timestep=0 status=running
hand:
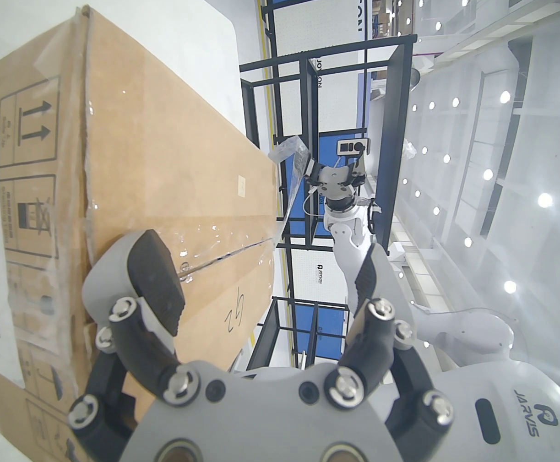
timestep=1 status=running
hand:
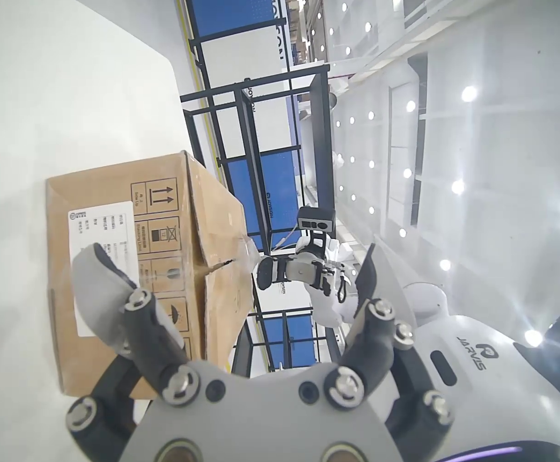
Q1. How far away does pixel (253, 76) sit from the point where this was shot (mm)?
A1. 2615

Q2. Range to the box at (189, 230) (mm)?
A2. 203

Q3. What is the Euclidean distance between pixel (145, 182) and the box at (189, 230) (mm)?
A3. 64

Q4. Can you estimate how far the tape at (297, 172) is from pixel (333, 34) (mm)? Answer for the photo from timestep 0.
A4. 2829

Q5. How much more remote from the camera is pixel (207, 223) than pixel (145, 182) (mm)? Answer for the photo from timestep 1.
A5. 35

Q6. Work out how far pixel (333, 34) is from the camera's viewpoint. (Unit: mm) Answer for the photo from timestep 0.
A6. 2349

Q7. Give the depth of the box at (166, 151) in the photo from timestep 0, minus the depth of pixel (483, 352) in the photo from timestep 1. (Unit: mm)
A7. -253

